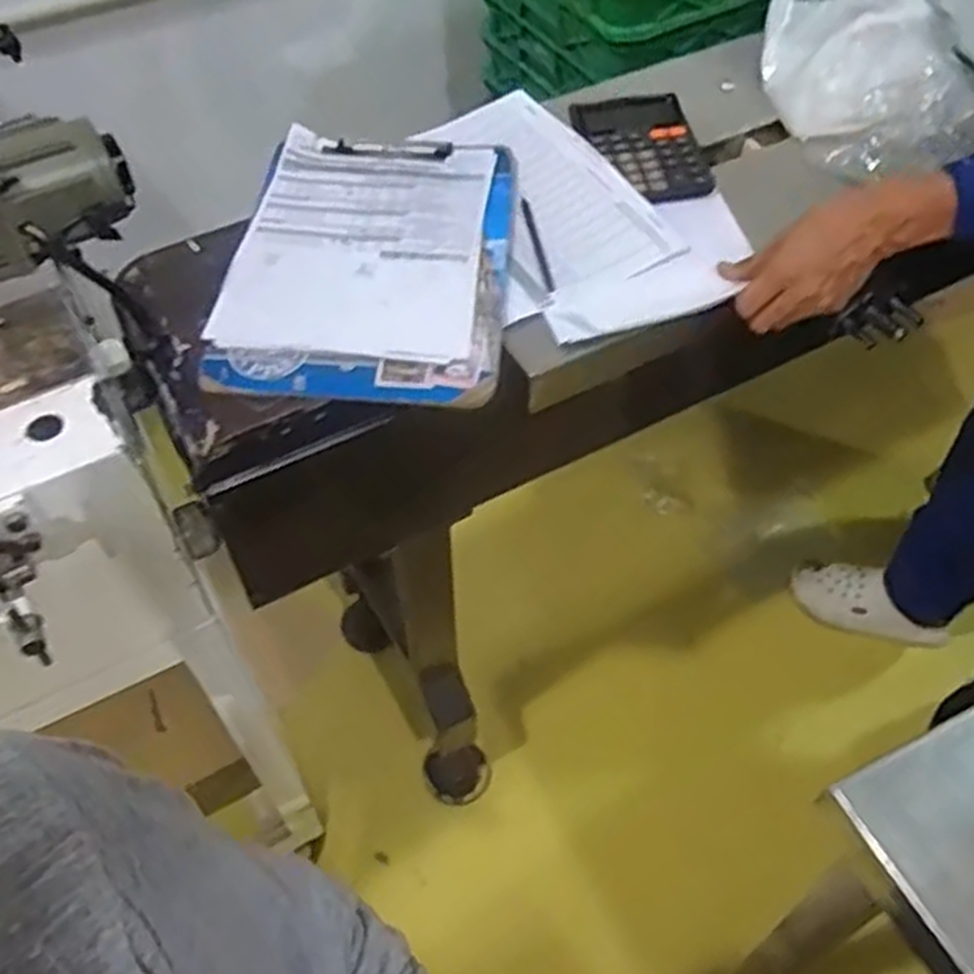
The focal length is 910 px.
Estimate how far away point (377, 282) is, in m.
0.832
